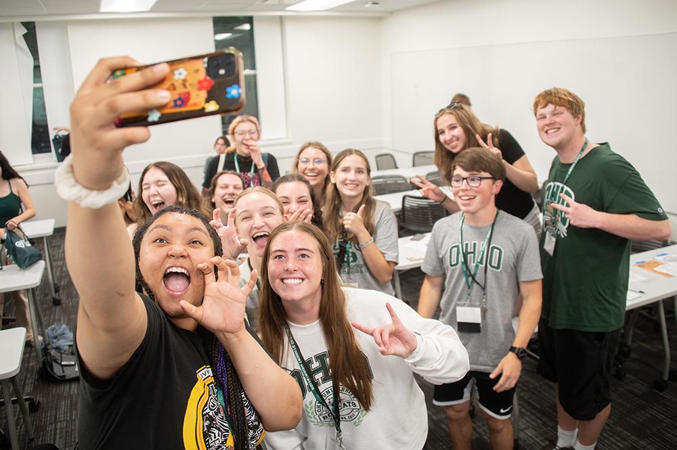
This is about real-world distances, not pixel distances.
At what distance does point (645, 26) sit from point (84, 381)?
5.52 meters

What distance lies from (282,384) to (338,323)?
1.64ft

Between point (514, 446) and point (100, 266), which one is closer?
point (100, 266)

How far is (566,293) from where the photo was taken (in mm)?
2342

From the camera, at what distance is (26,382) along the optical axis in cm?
378

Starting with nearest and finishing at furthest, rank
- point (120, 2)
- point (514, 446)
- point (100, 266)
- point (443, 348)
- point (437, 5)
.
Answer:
point (100, 266), point (443, 348), point (514, 446), point (120, 2), point (437, 5)

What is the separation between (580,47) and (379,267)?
428cm

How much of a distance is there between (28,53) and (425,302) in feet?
24.6

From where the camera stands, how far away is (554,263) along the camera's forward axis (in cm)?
241

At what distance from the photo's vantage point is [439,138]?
10.0 ft

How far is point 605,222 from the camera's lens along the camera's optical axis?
2139 millimetres

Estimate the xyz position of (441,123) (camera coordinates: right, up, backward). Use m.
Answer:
(0.60, 0.60, -2.99)

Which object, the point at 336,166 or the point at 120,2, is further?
the point at 120,2

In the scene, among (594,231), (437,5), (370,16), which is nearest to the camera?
(594,231)

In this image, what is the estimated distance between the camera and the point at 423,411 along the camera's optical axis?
5.58 feet

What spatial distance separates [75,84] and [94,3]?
1.92 metres

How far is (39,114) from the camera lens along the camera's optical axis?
24.8 ft

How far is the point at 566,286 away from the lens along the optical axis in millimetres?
2355

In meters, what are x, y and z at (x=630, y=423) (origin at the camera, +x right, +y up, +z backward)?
(1.71, -1.16, -2.96)

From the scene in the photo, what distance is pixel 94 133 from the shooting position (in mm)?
641

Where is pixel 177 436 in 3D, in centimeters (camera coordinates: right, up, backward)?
(-30, -39, -94)

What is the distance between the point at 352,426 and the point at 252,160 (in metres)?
2.86

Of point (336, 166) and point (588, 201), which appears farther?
point (336, 166)
